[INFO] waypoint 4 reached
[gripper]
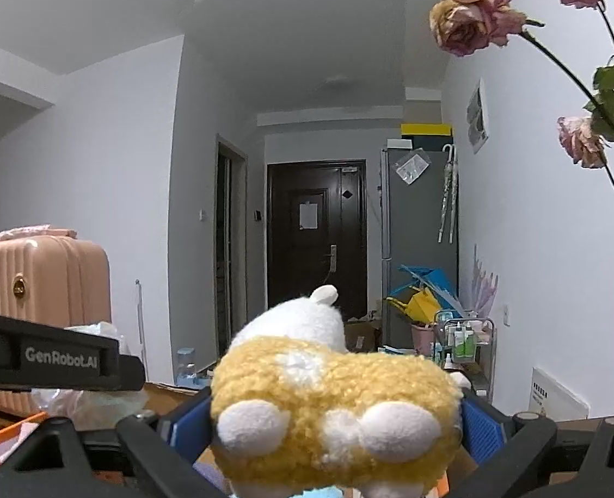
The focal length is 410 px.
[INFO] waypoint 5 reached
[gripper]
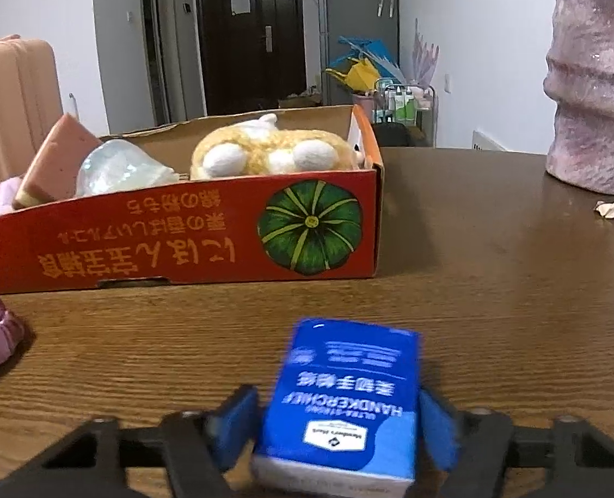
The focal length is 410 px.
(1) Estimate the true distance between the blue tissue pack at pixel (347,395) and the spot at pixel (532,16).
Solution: 3.6 feet
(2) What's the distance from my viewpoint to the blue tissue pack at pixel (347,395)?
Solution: 0.4 feet
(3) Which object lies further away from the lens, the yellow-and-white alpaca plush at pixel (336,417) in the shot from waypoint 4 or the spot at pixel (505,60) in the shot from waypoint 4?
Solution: the spot at pixel (505,60) in the shot from waypoint 4
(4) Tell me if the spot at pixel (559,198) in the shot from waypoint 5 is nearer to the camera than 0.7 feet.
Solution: nope
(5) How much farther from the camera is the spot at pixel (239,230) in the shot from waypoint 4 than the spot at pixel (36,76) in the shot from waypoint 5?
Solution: 12.1 feet
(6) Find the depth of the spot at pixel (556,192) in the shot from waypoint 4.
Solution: 3.5 feet
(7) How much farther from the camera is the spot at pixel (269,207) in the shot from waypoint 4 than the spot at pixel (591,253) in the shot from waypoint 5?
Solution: 15.3 feet
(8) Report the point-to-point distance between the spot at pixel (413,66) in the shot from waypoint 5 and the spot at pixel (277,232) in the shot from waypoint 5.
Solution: 7.5 feet
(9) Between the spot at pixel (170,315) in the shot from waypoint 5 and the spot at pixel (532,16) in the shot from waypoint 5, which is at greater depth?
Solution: the spot at pixel (532,16) in the shot from waypoint 5
